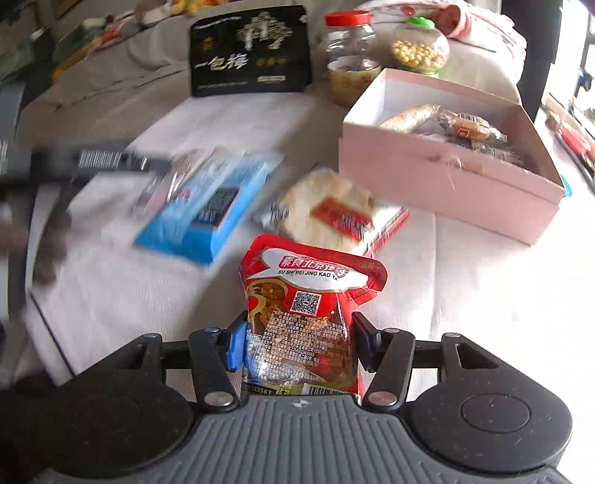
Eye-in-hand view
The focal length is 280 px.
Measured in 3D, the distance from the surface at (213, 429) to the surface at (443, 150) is 21 cm.
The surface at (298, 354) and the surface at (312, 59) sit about 48 cm from each other.
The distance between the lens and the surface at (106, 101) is 88 cm.
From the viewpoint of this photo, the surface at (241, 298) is 19 cm away.
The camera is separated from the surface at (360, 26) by 27 cm.
